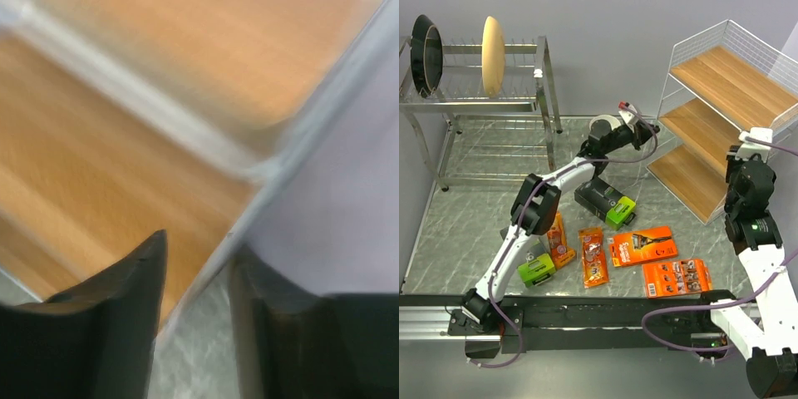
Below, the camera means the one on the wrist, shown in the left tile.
A straight line from the surface at <333, 216> to the surface at <298, 262> would be 10.5 centimetres long.
Seen from the camera, the surface at <79, 273> lies at a depth of 20.7 centimetres.
For the surface at <33, 182> versus the surface at <298, 262>, closer to the camera is the surface at <33, 182>.
The camera is separated from the surface at <159, 354> by 41.5 centimetres.
The distance from the camera to the surface at <132, 172> is 24.8 centimetres.
From the viewpoint of this photo, the surface at <333, 216> is 37.6 centimetres away.
A string stretched from the surface at <33, 182> to the surface at <132, 172> would measure 6.8 centimetres.
